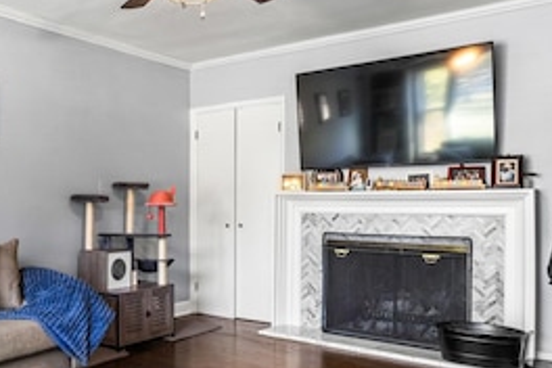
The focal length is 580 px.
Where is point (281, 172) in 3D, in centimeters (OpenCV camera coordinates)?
(-1, -9, 550)

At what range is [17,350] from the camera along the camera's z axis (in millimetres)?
2914

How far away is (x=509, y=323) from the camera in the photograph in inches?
178

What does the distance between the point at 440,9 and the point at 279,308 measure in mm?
2670

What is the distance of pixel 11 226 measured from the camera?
393cm

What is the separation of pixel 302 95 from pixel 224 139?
974 millimetres

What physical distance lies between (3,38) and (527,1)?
3660mm

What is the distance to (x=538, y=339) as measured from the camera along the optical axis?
4473 millimetres

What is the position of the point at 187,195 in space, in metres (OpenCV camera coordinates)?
(-0.93, 0.12, 5.86)

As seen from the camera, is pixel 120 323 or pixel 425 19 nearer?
pixel 120 323

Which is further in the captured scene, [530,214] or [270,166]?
[270,166]

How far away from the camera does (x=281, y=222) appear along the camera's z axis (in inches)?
208

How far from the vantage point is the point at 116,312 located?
4049mm

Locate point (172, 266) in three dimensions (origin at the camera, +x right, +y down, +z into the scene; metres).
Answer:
(-1.03, 0.82, 5.58)

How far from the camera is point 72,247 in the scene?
4429mm

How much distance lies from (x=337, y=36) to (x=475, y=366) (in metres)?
2.74

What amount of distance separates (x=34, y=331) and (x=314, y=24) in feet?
10.4

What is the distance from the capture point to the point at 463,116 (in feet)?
15.3

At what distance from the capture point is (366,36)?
201 inches

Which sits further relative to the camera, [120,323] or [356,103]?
[356,103]

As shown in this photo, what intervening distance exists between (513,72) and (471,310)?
171 cm
